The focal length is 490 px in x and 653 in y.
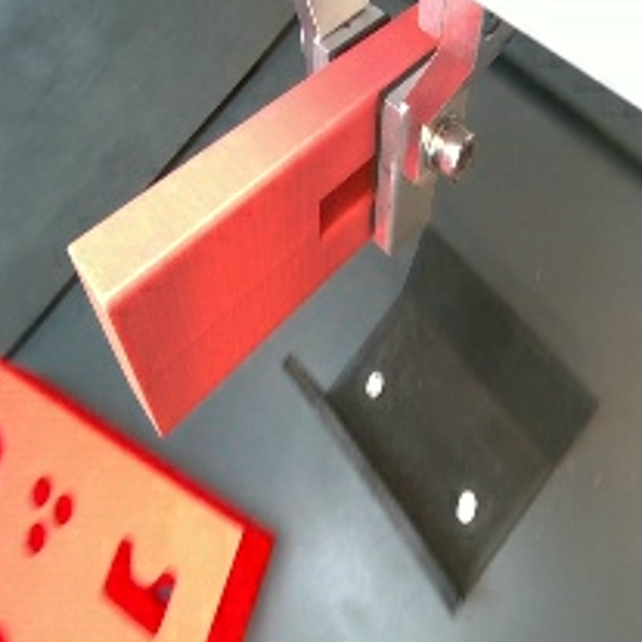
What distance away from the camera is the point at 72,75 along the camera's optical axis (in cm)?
37.2

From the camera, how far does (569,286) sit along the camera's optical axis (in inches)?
11.58

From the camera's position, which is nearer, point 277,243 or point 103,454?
point 277,243

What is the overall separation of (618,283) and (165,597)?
0.312 m

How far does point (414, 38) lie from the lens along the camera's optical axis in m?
0.125

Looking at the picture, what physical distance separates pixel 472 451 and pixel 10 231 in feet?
1.189

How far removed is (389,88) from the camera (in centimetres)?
11.8

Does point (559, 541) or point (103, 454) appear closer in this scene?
point (559, 541)

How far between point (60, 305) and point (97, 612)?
207 mm

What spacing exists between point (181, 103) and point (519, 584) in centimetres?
35.5

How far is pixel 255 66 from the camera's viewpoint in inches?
16.34

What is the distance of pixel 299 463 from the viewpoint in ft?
1.037

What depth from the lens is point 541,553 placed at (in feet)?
0.864

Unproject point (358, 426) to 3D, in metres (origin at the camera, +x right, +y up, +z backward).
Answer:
(0.023, -0.049, -0.304)

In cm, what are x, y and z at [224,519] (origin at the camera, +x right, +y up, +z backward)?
(-5.2, -8.1, -27.1)

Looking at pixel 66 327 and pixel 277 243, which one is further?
pixel 66 327

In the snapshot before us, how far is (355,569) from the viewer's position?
290 millimetres

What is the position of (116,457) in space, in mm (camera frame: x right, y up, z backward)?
(-122, -61, -298)

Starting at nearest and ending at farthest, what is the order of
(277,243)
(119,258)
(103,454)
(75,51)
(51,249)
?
(119,258) < (277,243) < (103,454) < (75,51) < (51,249)

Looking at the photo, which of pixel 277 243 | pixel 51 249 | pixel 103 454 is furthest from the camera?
pixel 51 249

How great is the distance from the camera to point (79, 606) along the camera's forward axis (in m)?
0.281

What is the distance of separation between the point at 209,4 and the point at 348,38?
0.305 metres

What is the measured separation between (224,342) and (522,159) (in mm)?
277
